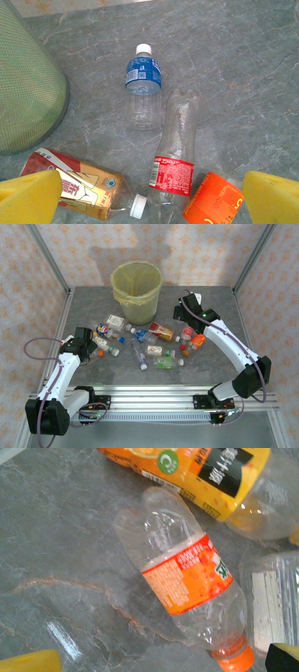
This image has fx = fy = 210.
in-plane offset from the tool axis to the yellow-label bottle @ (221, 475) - right by 4.0 cm, then up by 7.2 cm
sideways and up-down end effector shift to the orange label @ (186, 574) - right by 1.6 cm, then up by 1.2 cm
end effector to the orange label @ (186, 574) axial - 5.9 cm
